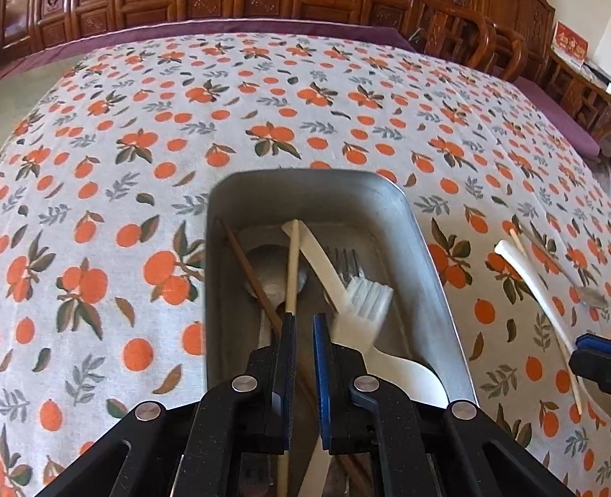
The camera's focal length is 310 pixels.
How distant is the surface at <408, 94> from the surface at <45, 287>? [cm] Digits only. 49.1
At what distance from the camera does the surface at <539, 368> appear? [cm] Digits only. 18.7
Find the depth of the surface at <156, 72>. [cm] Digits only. 37.0
